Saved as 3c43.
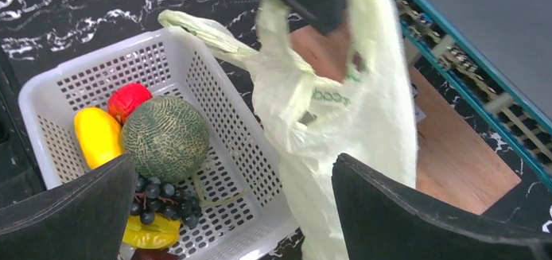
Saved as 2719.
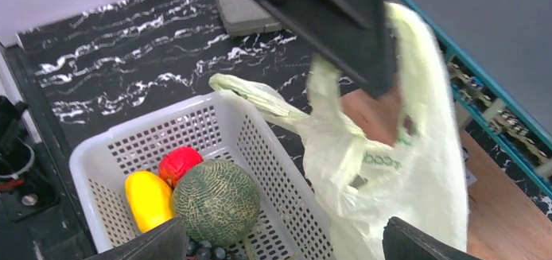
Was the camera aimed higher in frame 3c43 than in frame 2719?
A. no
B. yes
A

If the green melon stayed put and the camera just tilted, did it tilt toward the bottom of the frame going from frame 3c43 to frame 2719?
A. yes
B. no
B

